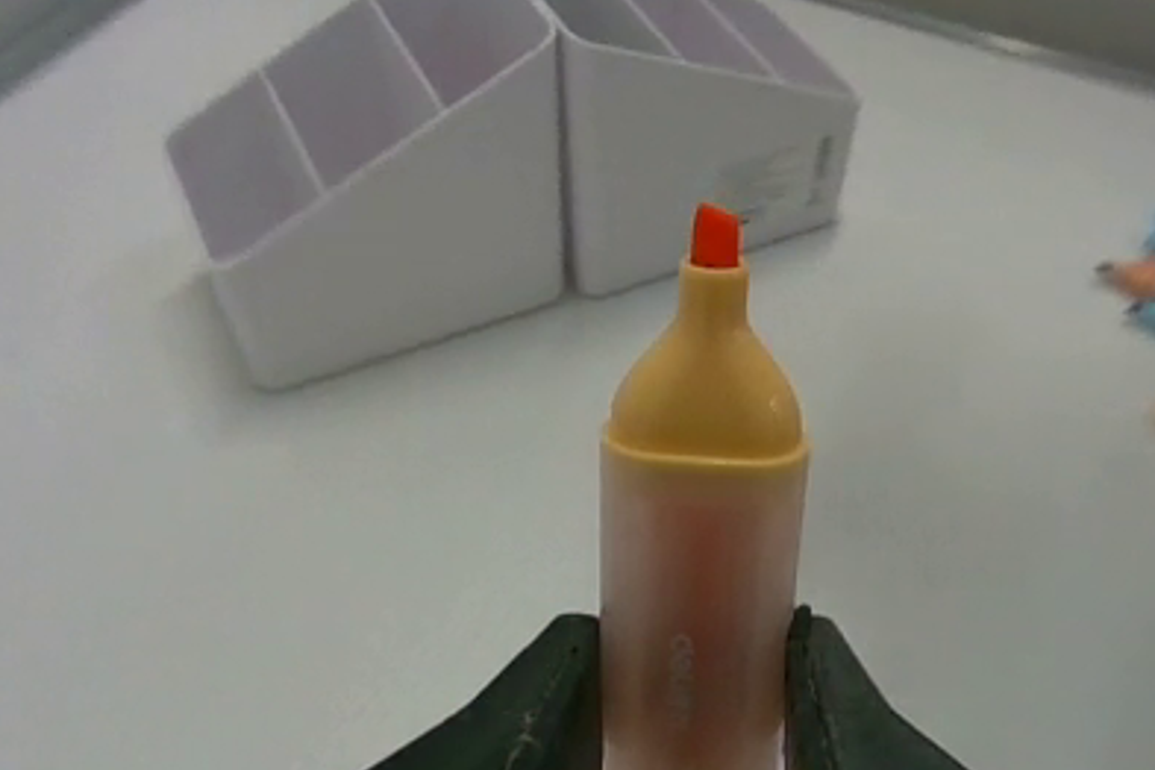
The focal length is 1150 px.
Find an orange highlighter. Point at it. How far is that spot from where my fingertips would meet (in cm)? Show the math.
Where the fingertips would meet: at (688, 644), depth ≈ 14.9 cm
Orange highlighter: at (703, 442), depth ≈ 12.4 cm
Forward = object depth - fingertip depth = 12.4 - 14.9 = -2.5 cm
Right of the fingertips ≈ 0.3 cm
Down from the fingertips ≈ -2.4 cm
Total distance = √(forward² + right² + down²) = √((-2.5)² + 0.3² + (-2.4)²) = 3.5 cm
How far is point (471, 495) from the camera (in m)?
0.459
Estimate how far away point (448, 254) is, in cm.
47.3
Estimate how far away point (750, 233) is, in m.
0.549
